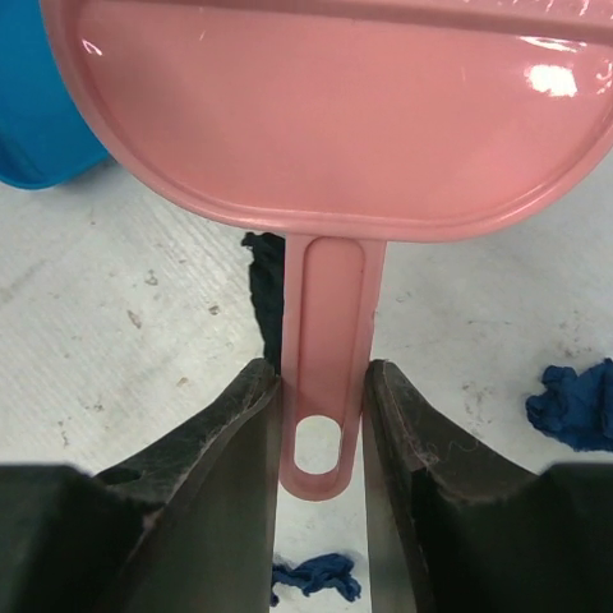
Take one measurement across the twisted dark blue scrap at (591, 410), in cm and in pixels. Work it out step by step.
True size: about 4.1 cm
Opposite edges: (586, 450), (598, 364)
Size in pixels = sqrt((598 - 586)^2 + (450 - 364)^2) = 87 px
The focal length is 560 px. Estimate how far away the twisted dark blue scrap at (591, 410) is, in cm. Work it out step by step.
Depth = focal length * true size / size in pixels = 560 * 4.1 / 87 = 26.4 cm
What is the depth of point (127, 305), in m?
0.297
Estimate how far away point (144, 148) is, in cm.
11.8
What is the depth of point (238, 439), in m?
0.088
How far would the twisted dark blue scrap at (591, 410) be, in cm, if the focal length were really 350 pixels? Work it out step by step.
Depth = focal length * true size / size in pixels = 350 * 4.1 / 87 = 16.5 cm
